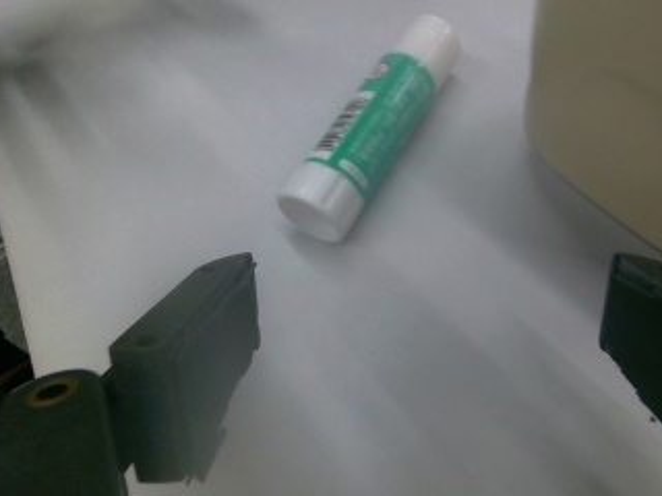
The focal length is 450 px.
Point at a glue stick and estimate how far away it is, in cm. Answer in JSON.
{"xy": [332, 184], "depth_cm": 14.0}
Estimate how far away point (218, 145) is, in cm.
19.1
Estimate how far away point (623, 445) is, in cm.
11.2
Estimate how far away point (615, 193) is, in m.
0.128
